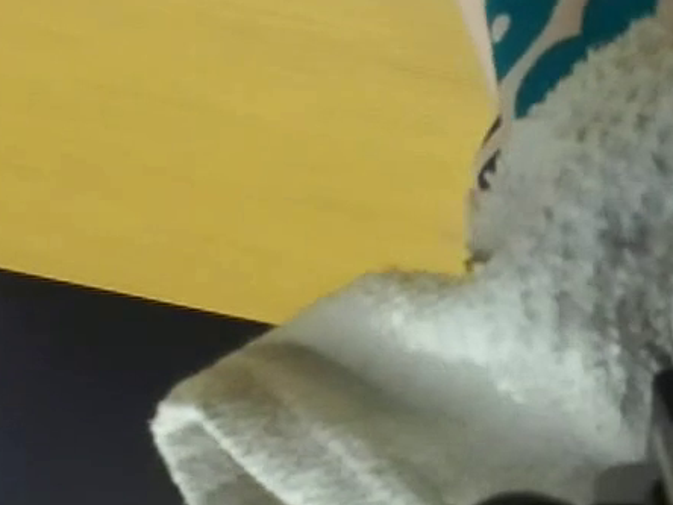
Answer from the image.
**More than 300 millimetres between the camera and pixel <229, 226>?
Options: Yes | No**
Yes

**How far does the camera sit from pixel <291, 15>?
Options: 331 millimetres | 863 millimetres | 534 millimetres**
534 millimetres

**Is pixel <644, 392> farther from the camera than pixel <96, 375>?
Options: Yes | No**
No

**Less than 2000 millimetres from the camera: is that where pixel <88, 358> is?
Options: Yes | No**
Yes

